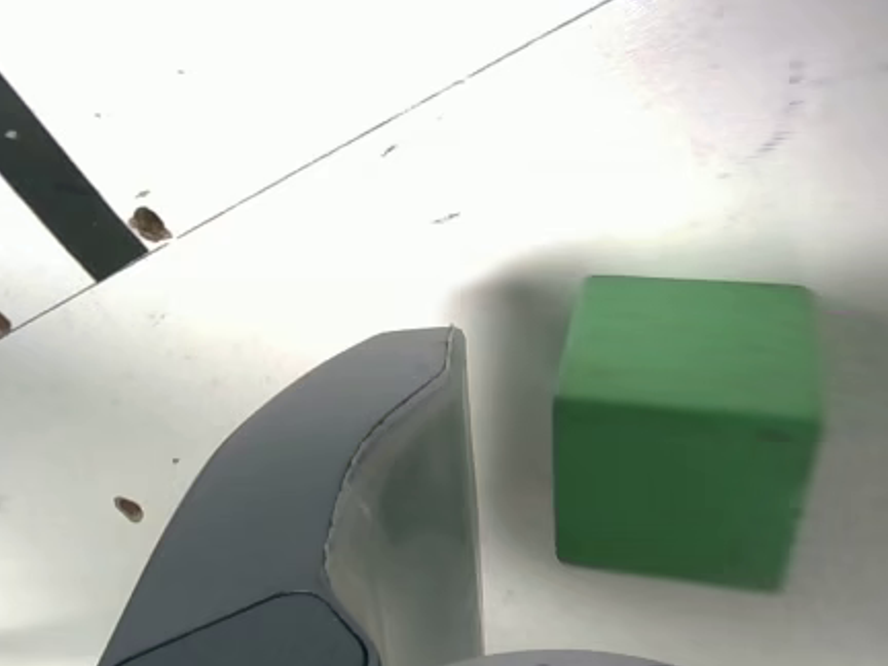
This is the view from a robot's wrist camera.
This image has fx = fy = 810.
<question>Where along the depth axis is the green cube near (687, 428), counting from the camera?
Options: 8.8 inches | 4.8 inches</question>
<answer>4.8 inches</answer>
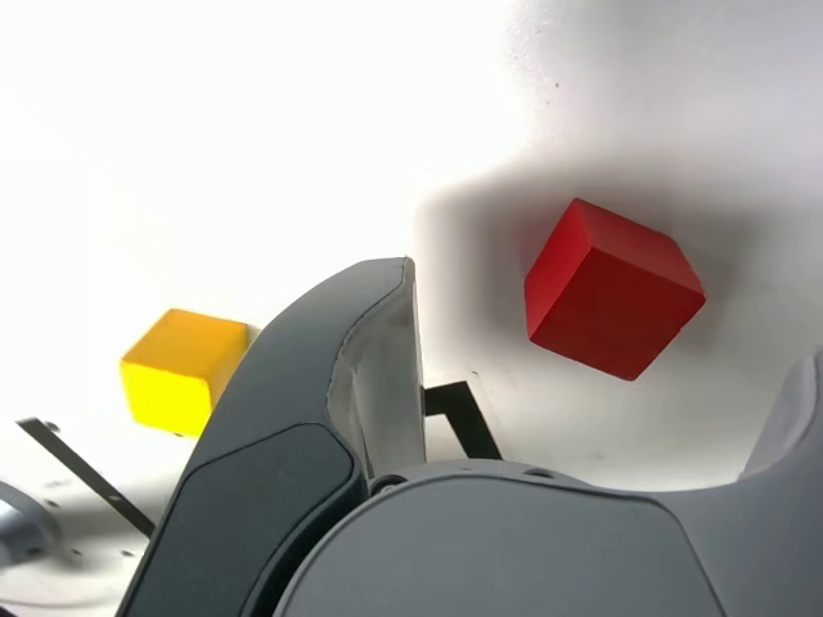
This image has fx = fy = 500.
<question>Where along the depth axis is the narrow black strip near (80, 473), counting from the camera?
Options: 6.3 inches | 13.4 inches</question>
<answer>13.4 inches</answer>
